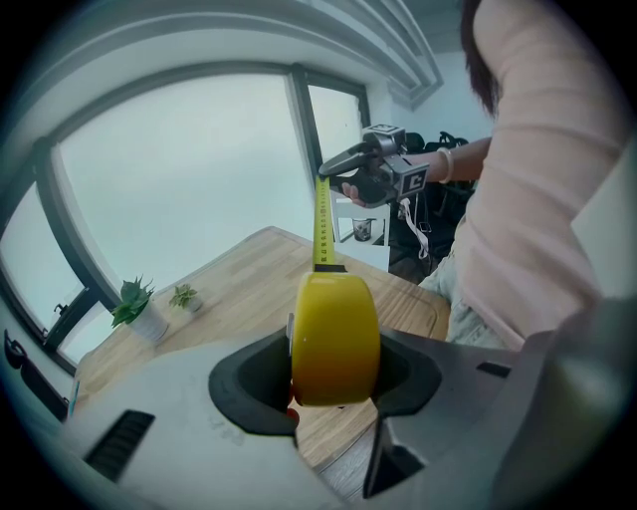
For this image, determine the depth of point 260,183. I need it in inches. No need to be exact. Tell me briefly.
Somewhere near 37 inches.

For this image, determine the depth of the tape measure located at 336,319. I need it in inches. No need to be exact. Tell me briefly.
Somewhere near 3 inches.

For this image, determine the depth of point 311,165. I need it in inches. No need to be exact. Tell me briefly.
Somewhere near 43 inches.

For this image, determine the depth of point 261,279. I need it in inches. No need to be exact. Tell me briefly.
Somewhere near 16 inches.

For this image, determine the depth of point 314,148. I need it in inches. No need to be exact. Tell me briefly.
Somewhere near 40 inches.

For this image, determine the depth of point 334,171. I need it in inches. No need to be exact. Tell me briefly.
Somewhere near 10 inches.

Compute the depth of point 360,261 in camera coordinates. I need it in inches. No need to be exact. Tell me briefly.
16 inches from the camera.

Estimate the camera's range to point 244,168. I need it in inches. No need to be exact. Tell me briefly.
Looks like 33 inches.

